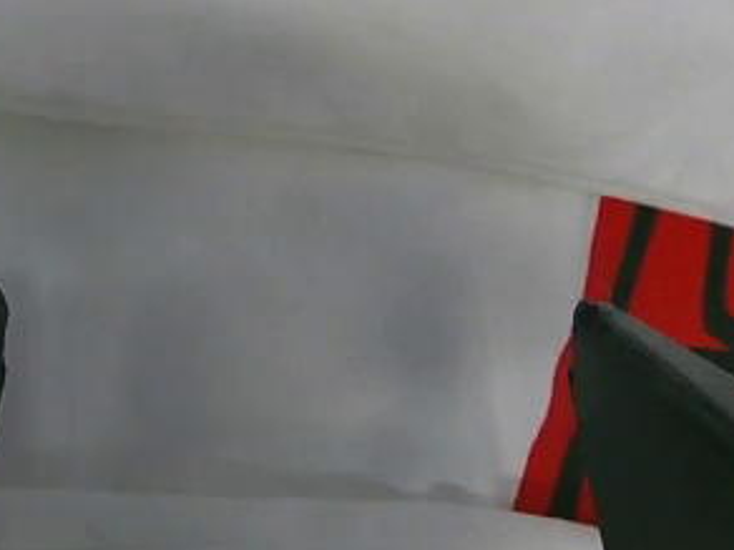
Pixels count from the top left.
The distance from the camera to point column 471, row 129 is 19.8 centimeters.
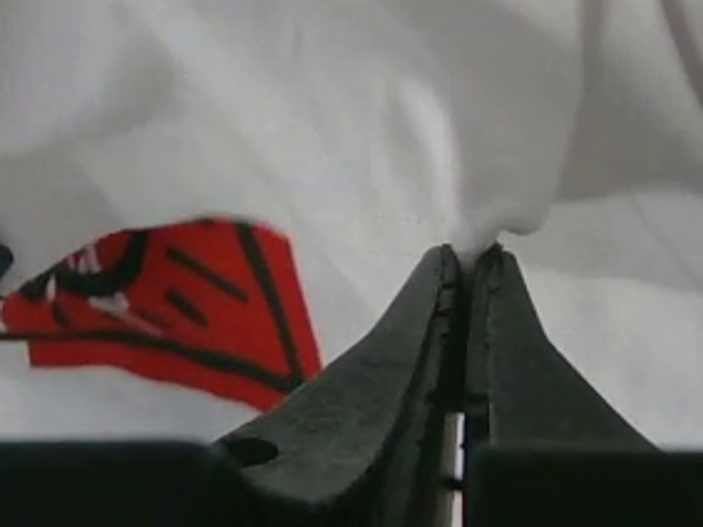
The distance from the camera to point column 122, row 75 is 21.5 centimeters.
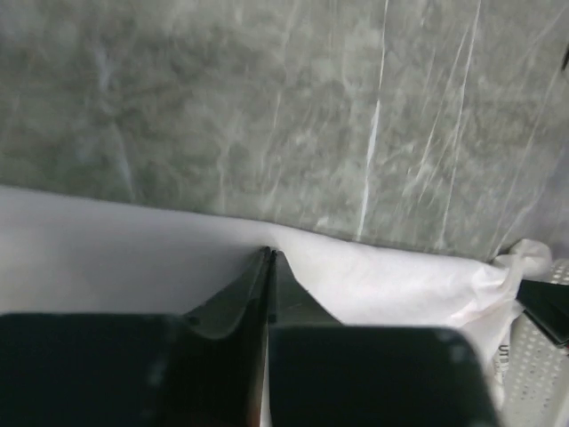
The distance from the camera to point column 321, row 257 is 17.6 centimeters.
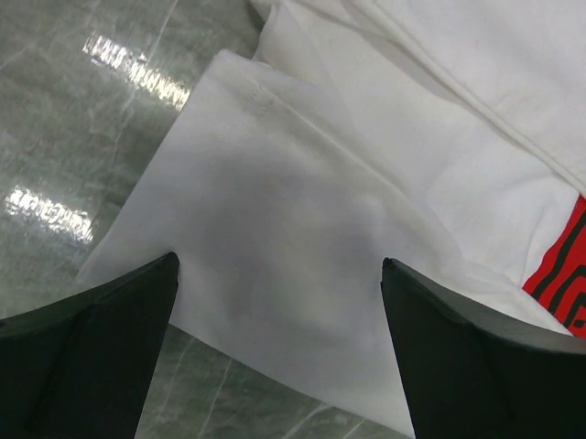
The distance from the camera to point column 57, row 123 is 13.1 centimeters.
